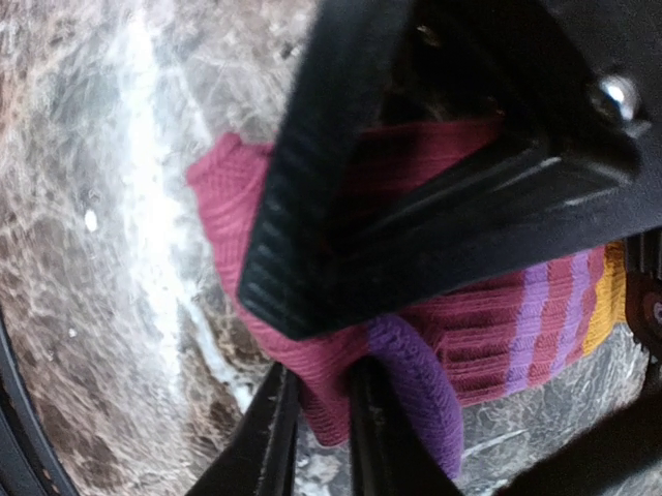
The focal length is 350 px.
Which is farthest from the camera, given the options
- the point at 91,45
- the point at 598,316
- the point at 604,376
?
the point at 604,376

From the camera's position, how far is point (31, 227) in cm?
7.7

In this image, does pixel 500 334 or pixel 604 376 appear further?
pixel 604 376

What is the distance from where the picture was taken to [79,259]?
0.08 metres

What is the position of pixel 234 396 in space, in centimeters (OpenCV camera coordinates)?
(-2.5, 4.3, 9.4)

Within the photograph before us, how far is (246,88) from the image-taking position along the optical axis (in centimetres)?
8.1

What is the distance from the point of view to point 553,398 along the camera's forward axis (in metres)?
0.12

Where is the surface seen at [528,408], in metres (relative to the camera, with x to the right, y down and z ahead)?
(0.082, 0.063, 0.114)

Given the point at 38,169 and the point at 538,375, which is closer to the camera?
the point at 38,169

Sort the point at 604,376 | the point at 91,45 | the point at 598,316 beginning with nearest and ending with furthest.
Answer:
the point at 91,45 → the point at 598,316 → the point at 604,376

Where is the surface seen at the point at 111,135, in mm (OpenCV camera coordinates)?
(-54, -29, 78)

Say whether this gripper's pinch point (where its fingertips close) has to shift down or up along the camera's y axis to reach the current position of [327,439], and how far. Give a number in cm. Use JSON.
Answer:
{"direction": "down", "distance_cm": 2.7}

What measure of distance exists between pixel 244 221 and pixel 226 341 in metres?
0.04

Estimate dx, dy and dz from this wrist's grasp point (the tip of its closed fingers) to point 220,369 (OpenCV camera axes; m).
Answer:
(-0.029, 0.004, 0.012)

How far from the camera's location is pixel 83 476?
0.302 feet

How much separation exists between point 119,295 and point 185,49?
0.220 ft

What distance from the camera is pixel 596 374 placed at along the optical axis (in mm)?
119

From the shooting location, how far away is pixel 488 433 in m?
0.11

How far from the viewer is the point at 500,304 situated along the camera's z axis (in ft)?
0.30

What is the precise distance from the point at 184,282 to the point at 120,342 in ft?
0.09

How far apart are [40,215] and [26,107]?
0.03 meters

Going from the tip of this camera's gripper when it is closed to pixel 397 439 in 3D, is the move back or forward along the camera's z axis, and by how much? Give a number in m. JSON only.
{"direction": "back", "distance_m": 0.028}

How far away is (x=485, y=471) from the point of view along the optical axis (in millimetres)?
117

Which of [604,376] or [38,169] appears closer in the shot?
[38,169]

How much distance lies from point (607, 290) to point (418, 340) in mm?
80

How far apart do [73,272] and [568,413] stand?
19.5cm

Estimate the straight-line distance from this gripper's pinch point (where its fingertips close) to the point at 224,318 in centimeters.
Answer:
3.0
